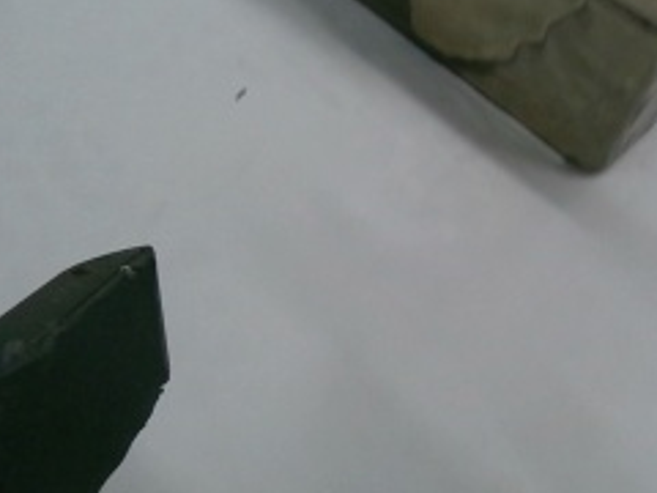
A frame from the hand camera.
Taking 60 cm as the threshold, is the spot at pixel (110, 97) beyond it from the camera?
No
Taking 40 cm as the threshold, is the spot at pixel (516, 56) beyond it from the camera?
No
Taking 9 cm as the threshold, is the spot at pixel (532, 105) beyond it from the camera?
Yes
Taking 30 cm as the threshold, is the spot at pixel (351, 414) beyond it from the camera?
No
Taking 46 cm as the threshold, is the spot at pixel (343, 67) beyond it from the camera?
No
Taking 50 cm as the threshold, is the spot at pixel (568, 171) beyond it from the camera?
No
